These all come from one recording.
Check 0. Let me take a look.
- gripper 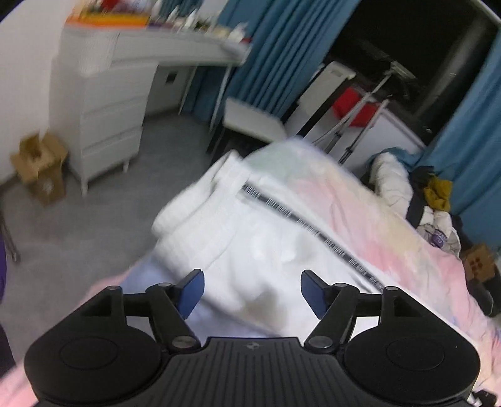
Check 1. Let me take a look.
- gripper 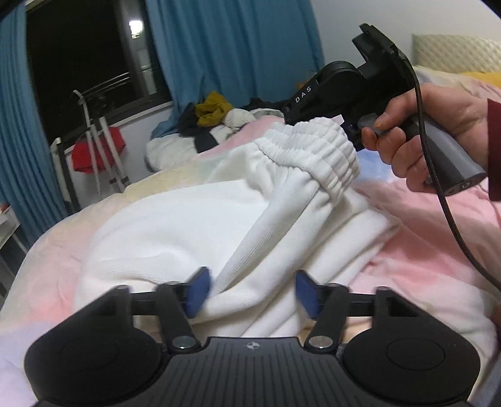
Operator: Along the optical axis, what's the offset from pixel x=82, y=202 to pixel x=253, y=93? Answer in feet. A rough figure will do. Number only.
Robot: 1
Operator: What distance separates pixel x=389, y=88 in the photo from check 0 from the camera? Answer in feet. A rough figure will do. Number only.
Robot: 4
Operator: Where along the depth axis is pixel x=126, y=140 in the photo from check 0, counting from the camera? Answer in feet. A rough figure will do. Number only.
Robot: 4
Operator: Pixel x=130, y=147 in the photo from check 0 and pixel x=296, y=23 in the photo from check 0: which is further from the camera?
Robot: pixel x=296, y=23 in the photo from check 0
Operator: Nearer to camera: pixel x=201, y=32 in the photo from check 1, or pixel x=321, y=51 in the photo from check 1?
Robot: pixel x=201, y=32 in the photo from check 1
